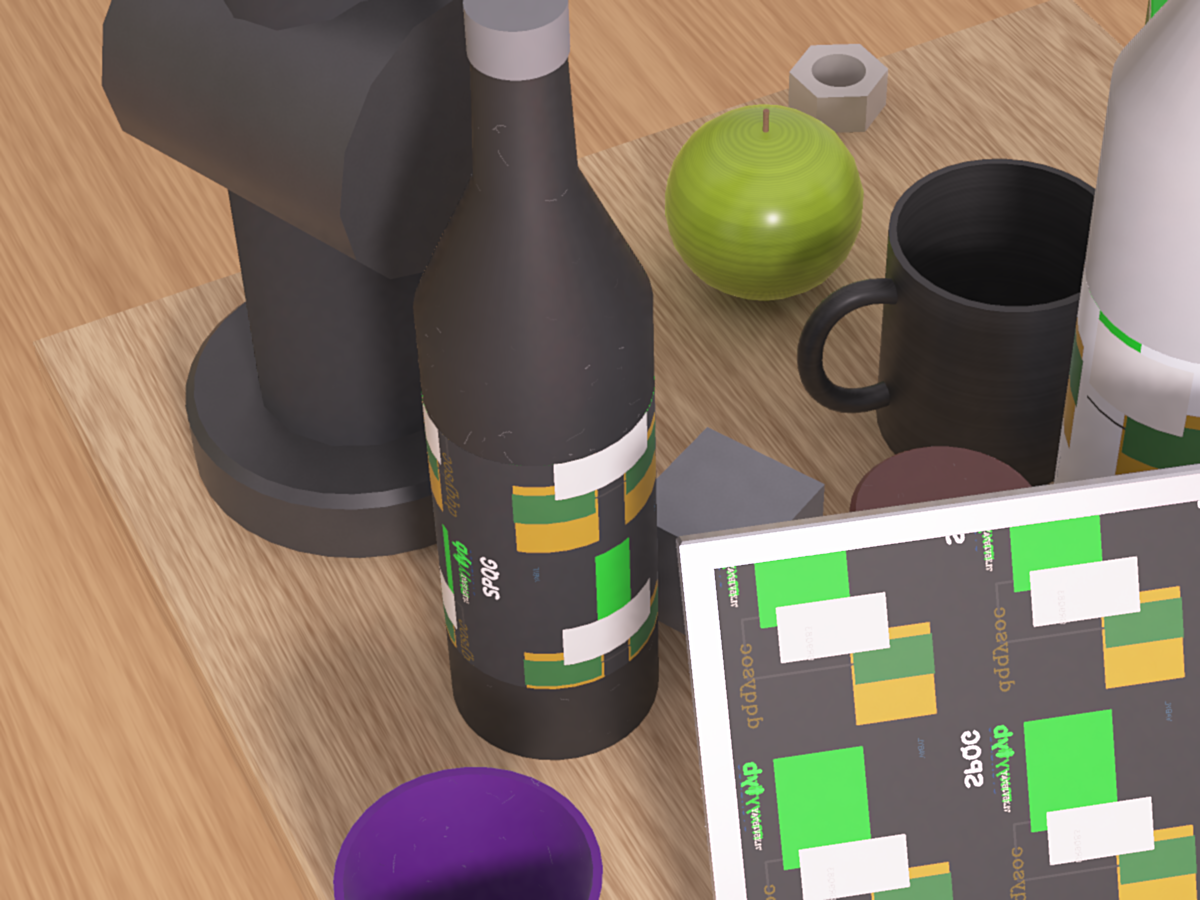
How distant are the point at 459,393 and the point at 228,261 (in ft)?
4.473

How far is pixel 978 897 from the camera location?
2.641ft

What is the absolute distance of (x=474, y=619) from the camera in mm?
897

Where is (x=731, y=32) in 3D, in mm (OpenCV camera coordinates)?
(117, -373, 2351)

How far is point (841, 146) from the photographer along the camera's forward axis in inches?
42.36

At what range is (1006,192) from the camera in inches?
40.35

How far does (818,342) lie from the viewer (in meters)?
0.994

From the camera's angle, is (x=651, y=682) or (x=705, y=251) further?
(x=705, y=251)

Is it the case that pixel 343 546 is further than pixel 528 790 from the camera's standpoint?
Yes

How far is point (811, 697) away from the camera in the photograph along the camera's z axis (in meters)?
0.783

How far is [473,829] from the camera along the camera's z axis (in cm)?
84.5

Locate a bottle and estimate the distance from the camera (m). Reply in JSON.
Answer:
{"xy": [539, 416], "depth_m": 0.815}

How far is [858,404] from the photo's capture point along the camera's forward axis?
3.361ft

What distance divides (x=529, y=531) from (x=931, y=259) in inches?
10.41

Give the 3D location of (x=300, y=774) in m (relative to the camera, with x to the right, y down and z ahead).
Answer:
(-0.106, 0.115, 0.935)

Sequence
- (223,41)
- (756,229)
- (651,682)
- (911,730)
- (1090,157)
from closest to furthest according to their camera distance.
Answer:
(911,730) < (223,41) < (651,682) < (756,229) < (1090,157)

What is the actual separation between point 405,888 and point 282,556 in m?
0.200

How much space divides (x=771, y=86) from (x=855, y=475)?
1305 millimetres
